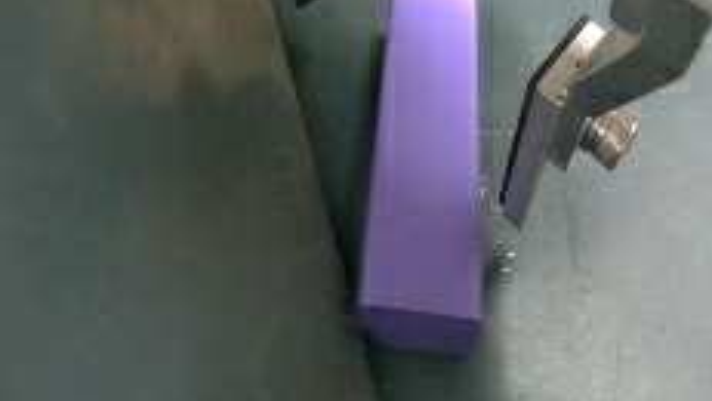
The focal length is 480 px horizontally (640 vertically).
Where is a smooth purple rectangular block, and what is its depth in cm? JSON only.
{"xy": [420, 285], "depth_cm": 12.7}
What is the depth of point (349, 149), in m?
0.17
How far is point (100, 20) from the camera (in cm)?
11.8
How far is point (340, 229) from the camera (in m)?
0.16
